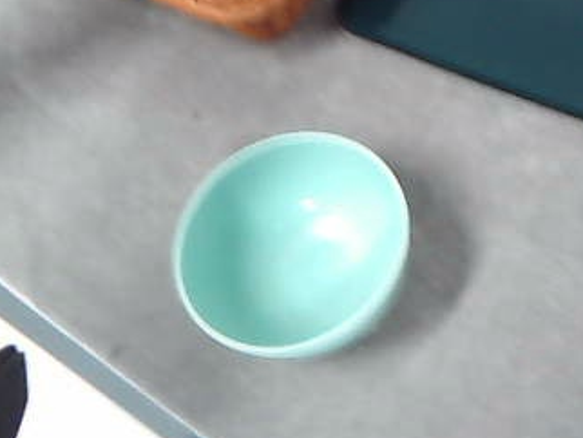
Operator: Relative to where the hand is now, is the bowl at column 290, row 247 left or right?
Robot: To line up with the bowl at column 290, row 247, the gripper must shift left.
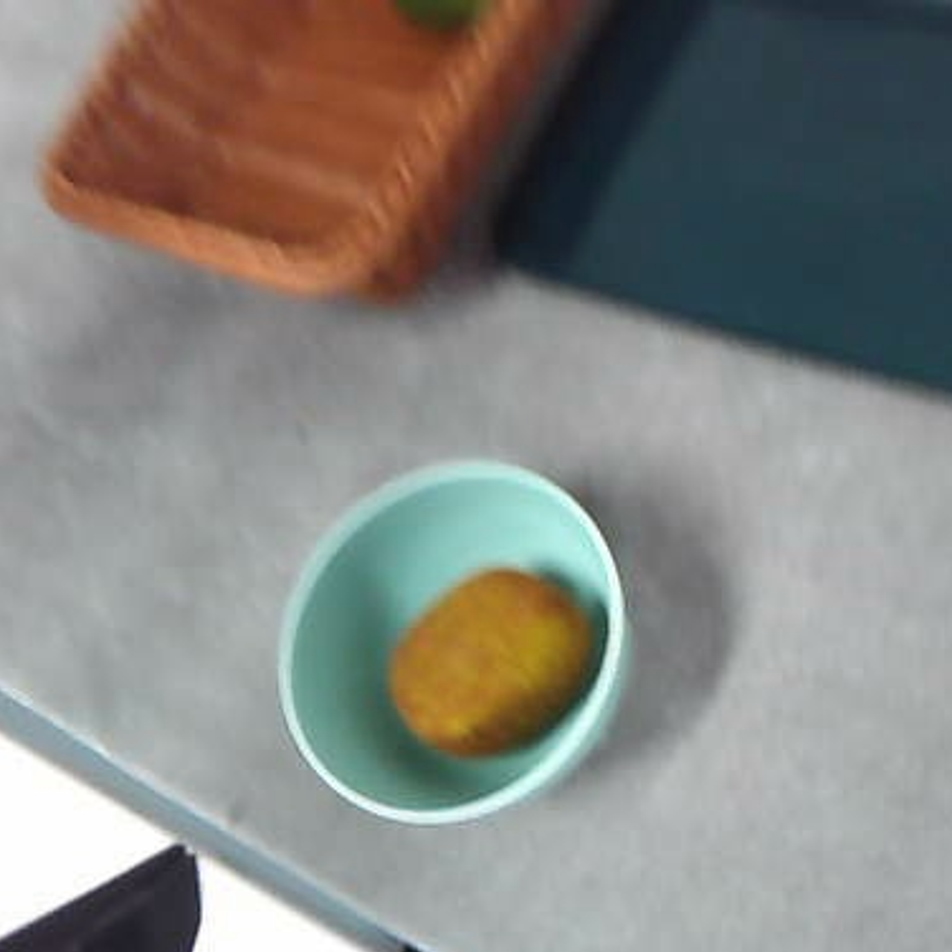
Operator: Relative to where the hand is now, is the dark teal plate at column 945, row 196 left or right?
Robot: To line up with the dark teal plate at column 945, row 196, the gripper must shift right.
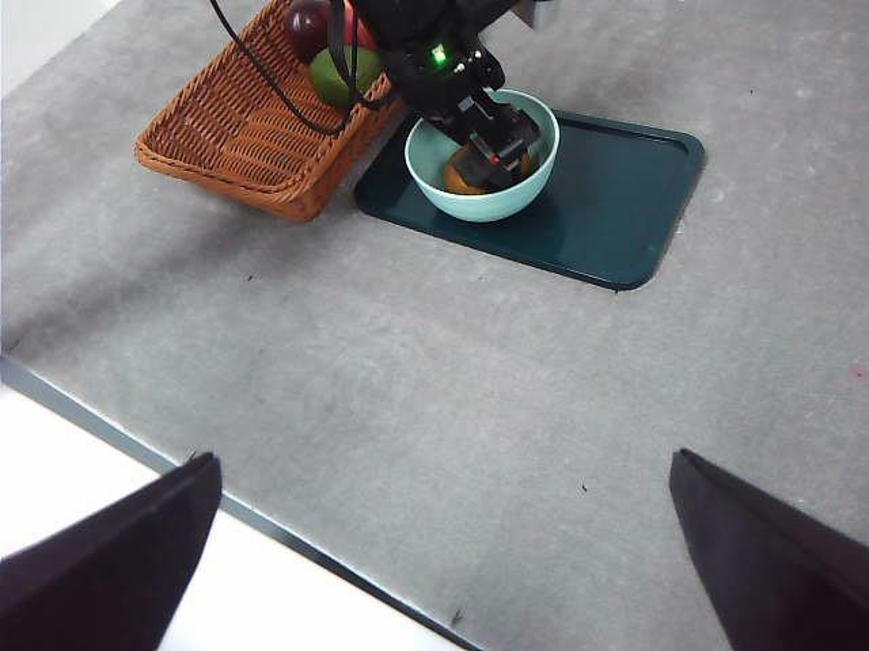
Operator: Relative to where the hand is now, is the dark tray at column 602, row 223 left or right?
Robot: To line up with the dark tray at column 602, row 223, the gripper must shift right.
